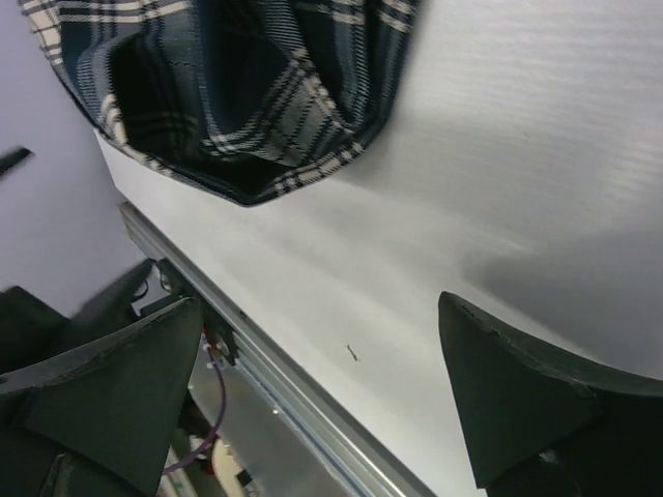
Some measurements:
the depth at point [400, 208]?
Approximately 6.6 in.
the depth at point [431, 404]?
Approximately 8.3 in.
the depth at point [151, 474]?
Approximately 4.2 in.
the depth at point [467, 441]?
Approximately 4.7 in.
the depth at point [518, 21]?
Approximately 4.0 in.
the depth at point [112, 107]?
Approximately 6.0 in.
